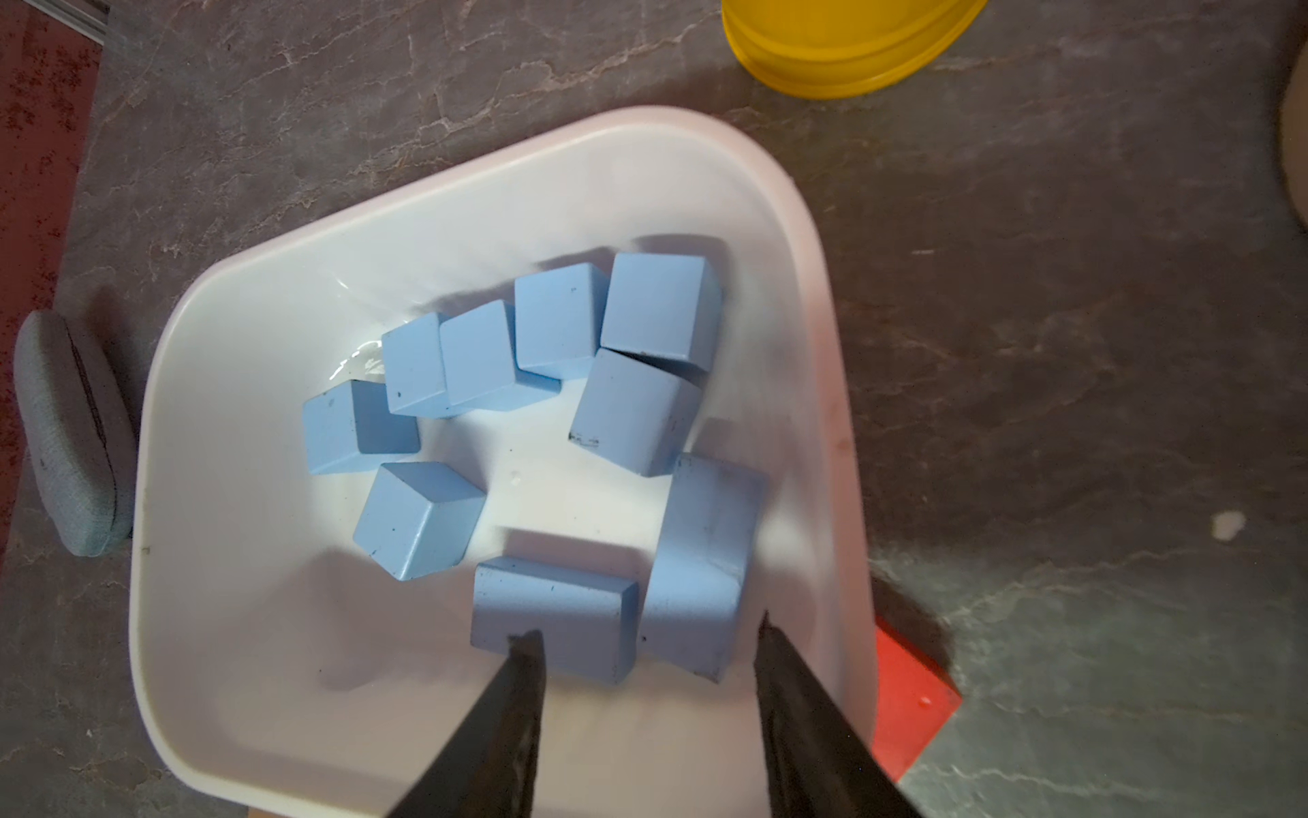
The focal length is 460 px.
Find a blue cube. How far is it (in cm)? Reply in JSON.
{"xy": [637, 407], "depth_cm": 13.9}
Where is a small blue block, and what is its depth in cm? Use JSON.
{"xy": [419, 515], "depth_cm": 16.3}
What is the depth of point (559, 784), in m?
0.123
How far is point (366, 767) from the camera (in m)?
0.136
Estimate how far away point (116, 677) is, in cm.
27.7
